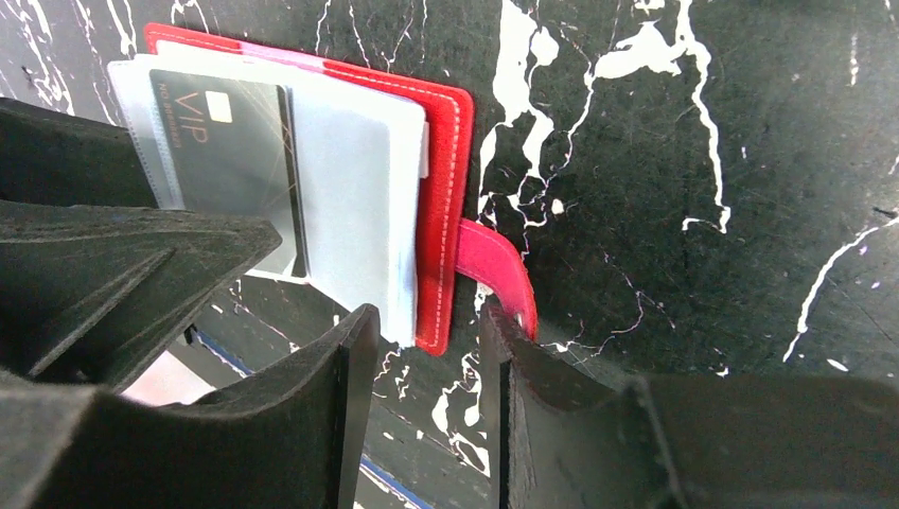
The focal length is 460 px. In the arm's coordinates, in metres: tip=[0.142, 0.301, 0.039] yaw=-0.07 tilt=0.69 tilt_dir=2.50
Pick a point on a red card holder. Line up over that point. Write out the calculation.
Red card holder: pixel (460, 246)
Where the gripper would land: (465, 280)
Error right in the image ≈ -0.001 m
Error up in the image ≈ 0.014 m
Image right, in the arm's axes = (cos(yaw), sin(yaw)) = (cos(-0.07), sin(-0.07)) = (0.998, -0.070)
Image up, in the arm's axes = (-sin(yaw), cos(yaw)) = (0.070, 0.998)
Move = error right × image right + error up × image up = -0.001 × (0.998, -0.070) + 0.014 × (0.070, 0.998) = (0.000, 0.014) m
Target = tip + move = (0.142, 0.301) + (0.000, 0.014) = (0.142, 0.315) m
Distance to move = √(0.000² + 0.014²) = 0.014 m
Lined up to begin with (within 0.02 m)? 0.014 < 0.02, so yes
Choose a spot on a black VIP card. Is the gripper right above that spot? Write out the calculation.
Black VIP card: pixel (226, 116)
Where the gripper would land: (465, 280)
Error right in the image ≈ -0.092 m
Error up in the image ≈ 0.052 m
Image right, in the arm's axes = (cos(yaw), sin(yaw)) = (cos(-0.07), sin(-0.07)) = (0.998, -0.070)
Image up, in the arm's axes = (-sin(yaw), cos(yaw)) = (0.070, 0.998)
Move = error right × image right + error up × image up = -0.092 × (0.998, -0.070) + 0.052 × (0.070, 0.998) = (-0.088, 0.058) m
Target = tip + move = (0.142, 0.301) + (-0.088, 0.058) = (0.054, 0.359) m
Distance to move = √((-0.088)² + 0.058²) = 0.105 m
Lined up (within 0.02 m)? 0.105 ≥ 0.02, so no
